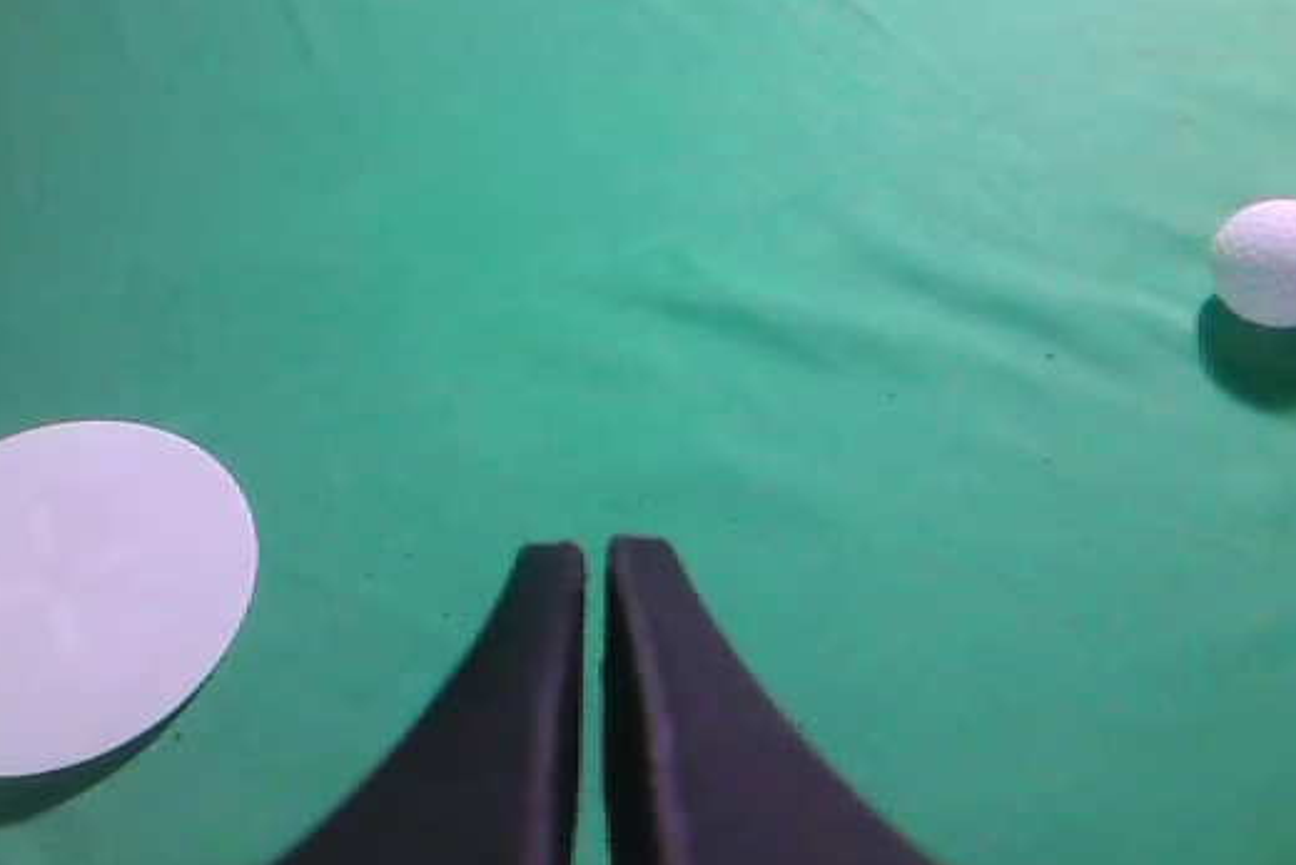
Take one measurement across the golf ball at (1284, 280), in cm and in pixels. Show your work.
Physical size ≈ 3.9 cm
Opposite edges: (1284, 200), (1284, 325)
Apparent size = 325 - 200 = 125 px
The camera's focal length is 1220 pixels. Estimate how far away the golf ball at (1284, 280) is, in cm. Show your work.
Distance = focal length · physical size / apparent size = 1220 · 3.9 / 125 = 38.1 cm
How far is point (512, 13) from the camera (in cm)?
55.8
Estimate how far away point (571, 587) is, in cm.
10.5
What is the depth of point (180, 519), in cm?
38.8
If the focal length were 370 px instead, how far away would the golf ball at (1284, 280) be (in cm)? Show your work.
Distance = focal length · physical size / apparent size = 370 · 3.9 / 125 = 11.5 cm
